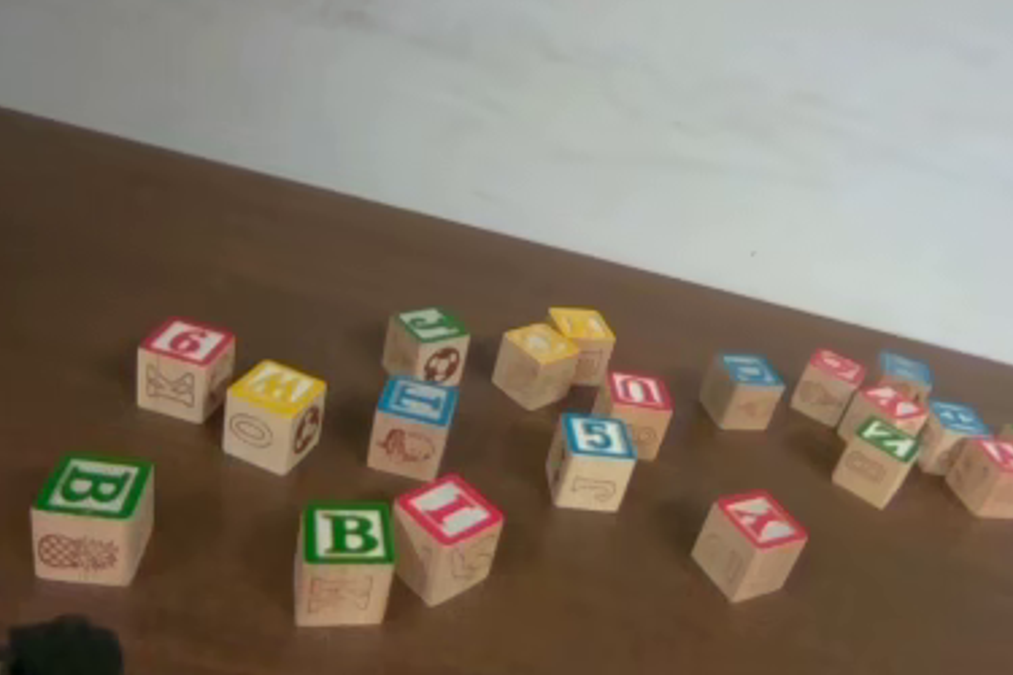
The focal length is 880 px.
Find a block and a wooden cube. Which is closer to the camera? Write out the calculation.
Block: pixel (93, 514), depth ≈ 27.7 cm
Wooden cube: pixel (187, 349), depth ≈ 36.5 cm
Compare the depths: 27.7 < 36.5
Closer to the camera: block
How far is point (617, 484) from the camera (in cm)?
38.2
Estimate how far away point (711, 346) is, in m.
0.554
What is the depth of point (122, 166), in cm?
57.1
